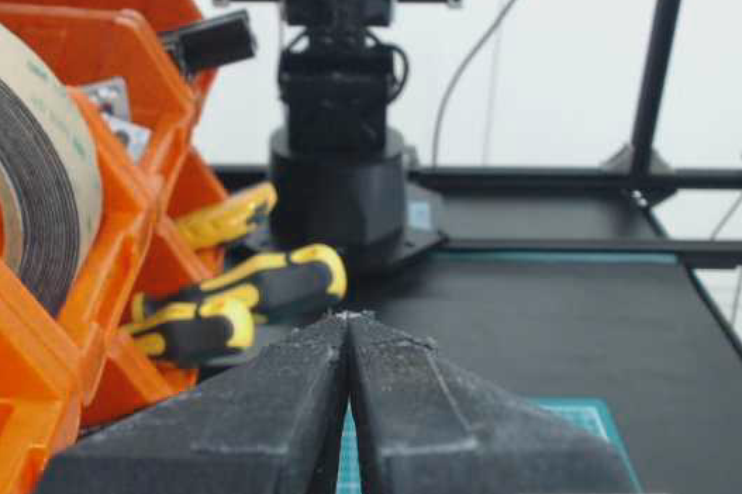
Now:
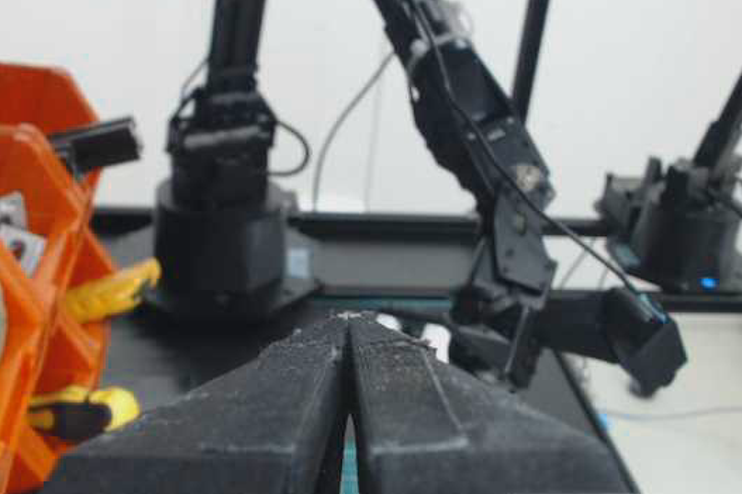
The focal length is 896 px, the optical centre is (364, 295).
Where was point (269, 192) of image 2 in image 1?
[390, 134]
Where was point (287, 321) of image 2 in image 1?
[409, 275]
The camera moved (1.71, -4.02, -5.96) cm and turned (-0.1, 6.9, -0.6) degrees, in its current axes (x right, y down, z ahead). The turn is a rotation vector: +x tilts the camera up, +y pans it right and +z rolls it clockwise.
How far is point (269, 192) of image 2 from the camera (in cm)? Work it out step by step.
Same point in image 1: (390, 134)
Lens distortion: small
Corrected for the turn = (390, 134) rotated by (0.1, -6.9, 0.6) degrees = (284, 132)
Shift in y = 132 - 192 = -60 px
Pixels from centre = 132 - 295 = -163 px
Depth = (focal length * move down - pixels from centre * move ahead) / shift = (896 * (-4.02) - (-163) * (-5.96)) / (-60) = (-3601.92 - 971.48) / (-60) = -4573.4 / (-60) = 76.2 cm
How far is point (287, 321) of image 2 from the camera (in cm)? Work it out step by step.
Same point in image 1: (409, 275)
Lens distortion: small
Corrected for the turn = (409, 275) rotated by (0.1, -6.9, 0.6) degrees = (301, 273)
Shift in y = 273 - 321 = -48 px
Pixels from centre = 273 - 295 = -22 px
Depth = (focal length * move down - pixels from centre * move ahead) / shift = (896 * (-4.02) - (-22) * (-5.96)) / (-48) = (-3601.92 - 131.12) / (-48) = -3733.04 / (-48) = 77.8 cm
